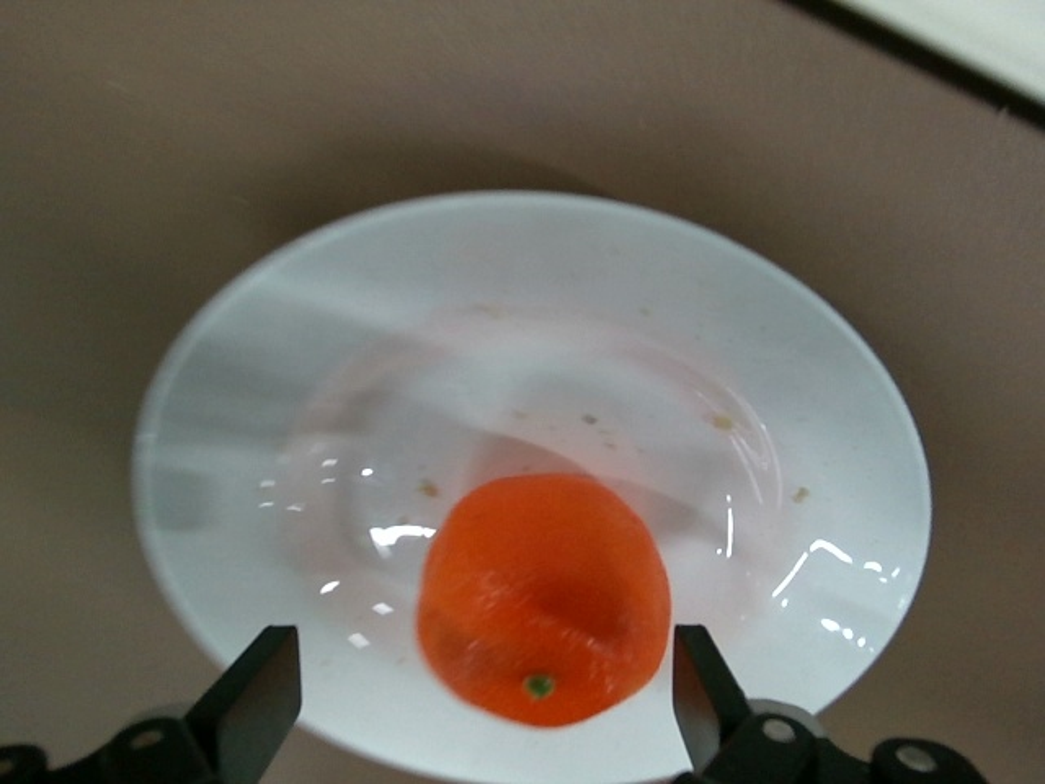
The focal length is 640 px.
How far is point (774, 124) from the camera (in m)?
0.152
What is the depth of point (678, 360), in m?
0.181
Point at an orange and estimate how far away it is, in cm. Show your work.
Position in the image: (542, 596)
Edges: (543, 474), (543, 727)
Apparent size = 727 - 474 = 253 px
Real size ≈ 7.1 cm
Depth = focal length * real size / apparent size = 640 * 7.1 / 253 = 18.0 cm
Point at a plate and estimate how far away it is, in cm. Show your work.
Position in the image: (231, 376)
Edges: (134, 489), (929, 489)
Apparent size = 929 - 134 = 795 px
Real size ≈ 22.8 cm
Depth = focal length * real size / apparent size = 640 * 22.8 / 795 = 18.4 cm
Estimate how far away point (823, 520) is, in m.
0.196
